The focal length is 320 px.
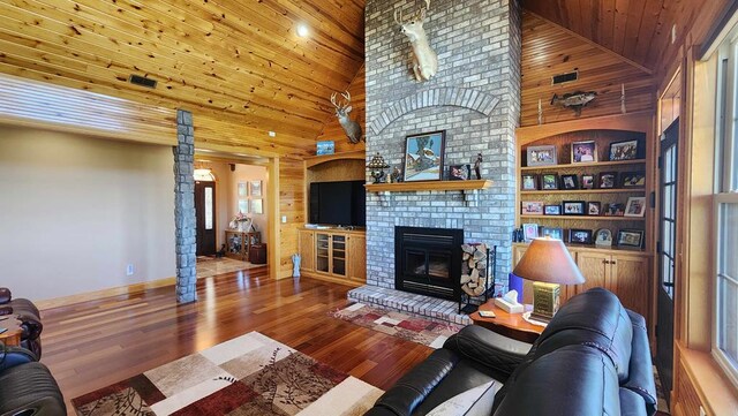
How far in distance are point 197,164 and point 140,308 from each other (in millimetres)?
4880

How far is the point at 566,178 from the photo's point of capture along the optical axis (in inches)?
153

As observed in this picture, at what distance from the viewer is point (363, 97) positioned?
18.6ft

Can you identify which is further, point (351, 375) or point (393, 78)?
point (393, 78)

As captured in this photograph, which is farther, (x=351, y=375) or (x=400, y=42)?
(x=400, y=42)

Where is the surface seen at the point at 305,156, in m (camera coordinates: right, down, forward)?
(-1.24, -1.01, 6.29)

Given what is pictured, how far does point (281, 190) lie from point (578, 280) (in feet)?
16.4

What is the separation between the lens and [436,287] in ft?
14.0

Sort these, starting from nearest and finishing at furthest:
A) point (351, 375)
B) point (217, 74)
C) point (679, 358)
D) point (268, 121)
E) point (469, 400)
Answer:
point (469, 400)
point (679, 358)
point (351, 375)
point (217, 74)
point (268, 121)

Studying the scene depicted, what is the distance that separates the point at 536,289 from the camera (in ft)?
7.73

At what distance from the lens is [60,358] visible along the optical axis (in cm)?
294

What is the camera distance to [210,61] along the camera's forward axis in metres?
4.09

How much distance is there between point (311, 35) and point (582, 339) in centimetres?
481

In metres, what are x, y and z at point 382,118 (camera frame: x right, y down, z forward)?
(0.19, -1.32, 4.73)

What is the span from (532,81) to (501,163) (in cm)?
125

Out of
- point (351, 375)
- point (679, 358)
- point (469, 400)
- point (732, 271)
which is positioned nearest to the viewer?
point (469, 400)

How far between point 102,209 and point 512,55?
6.12 metres

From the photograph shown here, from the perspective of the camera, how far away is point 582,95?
3.68 meters

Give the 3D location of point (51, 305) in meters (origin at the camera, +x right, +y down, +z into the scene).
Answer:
(-4.26, 1.31, 4.33)

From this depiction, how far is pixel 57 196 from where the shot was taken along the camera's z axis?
4.47 meters

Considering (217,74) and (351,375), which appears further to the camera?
(217,74)

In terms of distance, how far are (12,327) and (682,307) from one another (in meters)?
4.28

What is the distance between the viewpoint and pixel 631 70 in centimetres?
351
